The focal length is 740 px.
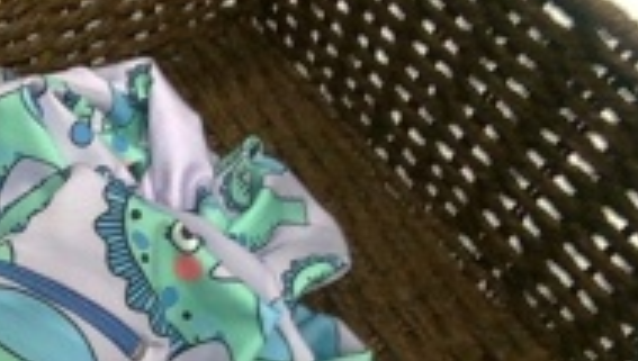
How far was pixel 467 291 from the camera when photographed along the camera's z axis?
10.85 inches

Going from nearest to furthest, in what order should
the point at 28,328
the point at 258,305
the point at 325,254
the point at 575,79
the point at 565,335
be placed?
the point at 28,328
the point at 258,305
the point at 575,79
the point at 325,254
the point at 565,335

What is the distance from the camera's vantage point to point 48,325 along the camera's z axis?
163 millimetres

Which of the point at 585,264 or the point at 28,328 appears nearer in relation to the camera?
the point at 28,328

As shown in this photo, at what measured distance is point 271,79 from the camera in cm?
32.2

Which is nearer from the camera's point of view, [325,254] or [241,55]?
[325,254]

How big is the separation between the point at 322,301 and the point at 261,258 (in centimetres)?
4.7

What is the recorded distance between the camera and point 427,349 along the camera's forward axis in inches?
10.20

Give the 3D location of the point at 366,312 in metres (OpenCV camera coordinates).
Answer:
(0.016, 0.047, 0.264)

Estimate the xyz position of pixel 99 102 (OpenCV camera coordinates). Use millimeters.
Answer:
(-74, -26, 243)

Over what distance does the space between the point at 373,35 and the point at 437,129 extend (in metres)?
0.042

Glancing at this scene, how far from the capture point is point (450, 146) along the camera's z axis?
26.5 centimetres

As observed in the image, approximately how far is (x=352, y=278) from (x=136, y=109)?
99mm

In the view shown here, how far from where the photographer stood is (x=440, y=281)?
0.912ft

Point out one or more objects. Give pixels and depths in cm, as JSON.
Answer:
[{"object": "wicker wall", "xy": [572, 153], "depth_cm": 22.4}]

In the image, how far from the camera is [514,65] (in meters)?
0.228

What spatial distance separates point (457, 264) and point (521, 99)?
0.077 m

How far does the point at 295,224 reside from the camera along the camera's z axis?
0.828 feet
